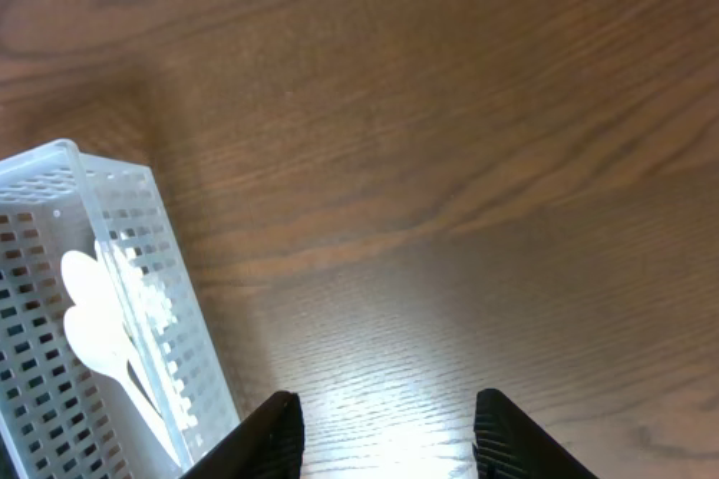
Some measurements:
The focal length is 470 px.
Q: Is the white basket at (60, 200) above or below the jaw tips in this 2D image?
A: above
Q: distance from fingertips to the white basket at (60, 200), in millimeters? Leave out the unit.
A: 376
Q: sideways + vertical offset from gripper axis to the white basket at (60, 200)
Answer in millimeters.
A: left by 253, down by 40
